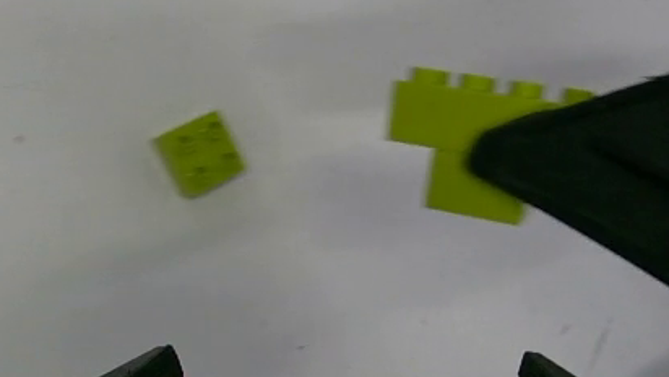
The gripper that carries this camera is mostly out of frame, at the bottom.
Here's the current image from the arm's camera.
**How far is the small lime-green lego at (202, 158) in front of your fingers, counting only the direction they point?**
0.157 meters

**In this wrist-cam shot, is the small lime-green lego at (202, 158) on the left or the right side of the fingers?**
Left

